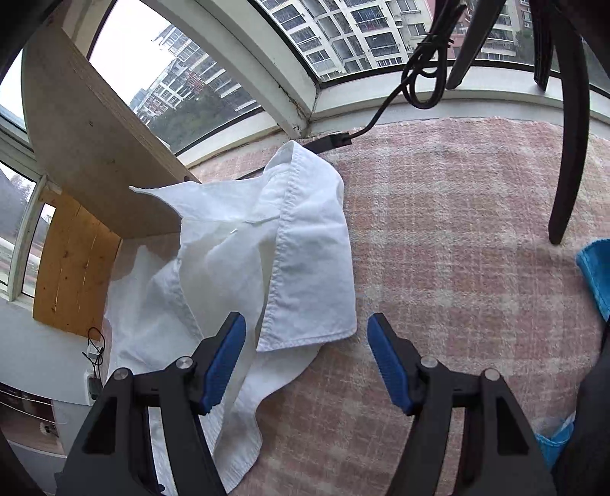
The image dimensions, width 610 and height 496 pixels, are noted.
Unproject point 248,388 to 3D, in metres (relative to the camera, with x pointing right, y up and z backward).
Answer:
(-0.041, -0.097, -0.145)

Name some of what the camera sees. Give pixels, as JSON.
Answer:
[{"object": "black tripod leg", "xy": [568, 160]}, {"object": "cable", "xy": [375, 118]}, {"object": "plywood board", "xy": [98, 152]}]

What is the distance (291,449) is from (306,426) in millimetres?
26

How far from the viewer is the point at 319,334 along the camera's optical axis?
0.136 metres

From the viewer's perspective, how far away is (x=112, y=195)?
0.252 metres

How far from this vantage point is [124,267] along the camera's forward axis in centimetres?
43.8

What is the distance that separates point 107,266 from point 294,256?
2.393 ft

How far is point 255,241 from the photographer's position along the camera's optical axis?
0.144 meters

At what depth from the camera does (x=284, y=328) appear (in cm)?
13.5

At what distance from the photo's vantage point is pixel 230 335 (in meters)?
0.096

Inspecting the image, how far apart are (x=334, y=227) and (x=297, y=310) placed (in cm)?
5.4

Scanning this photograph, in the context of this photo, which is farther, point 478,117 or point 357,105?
point 357,105

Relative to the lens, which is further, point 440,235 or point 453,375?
point 440,235

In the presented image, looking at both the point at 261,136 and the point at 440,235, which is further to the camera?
the point at 261,136

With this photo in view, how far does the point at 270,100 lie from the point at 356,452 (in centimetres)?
30.5

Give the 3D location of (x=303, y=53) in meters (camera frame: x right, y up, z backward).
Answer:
(-0.002, 0.223, -0.190)

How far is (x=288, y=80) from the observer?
192mm

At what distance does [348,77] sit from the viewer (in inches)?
8.12
